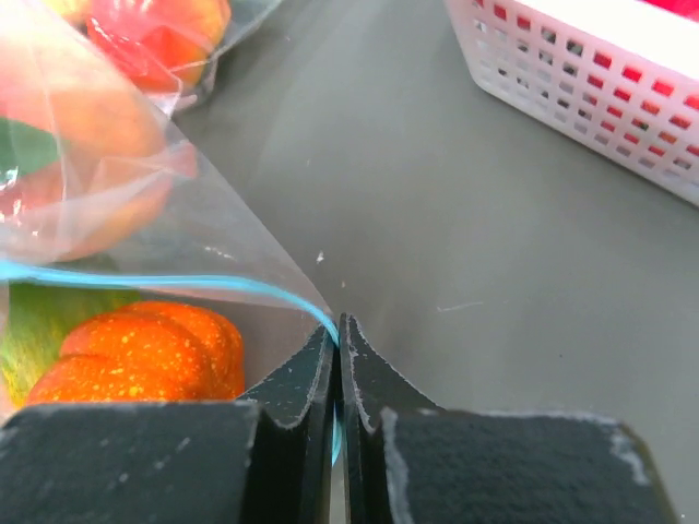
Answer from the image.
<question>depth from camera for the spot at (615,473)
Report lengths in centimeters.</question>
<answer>3 centimeters</answer>
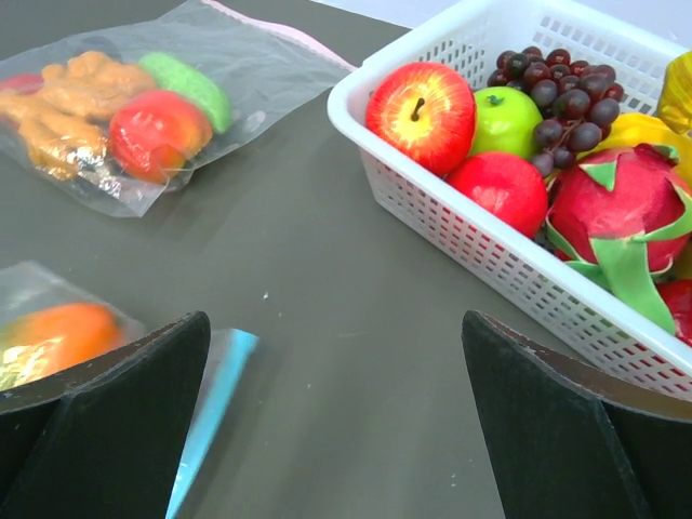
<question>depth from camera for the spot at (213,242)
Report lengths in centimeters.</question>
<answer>35 centimeters</answer>
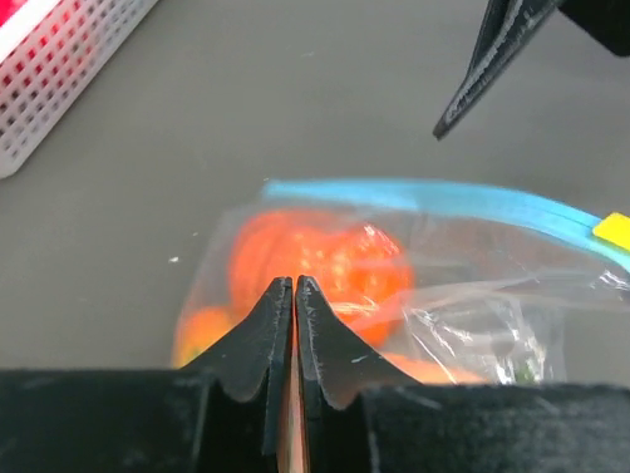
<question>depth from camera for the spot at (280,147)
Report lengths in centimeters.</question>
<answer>33 centimeters</answer>
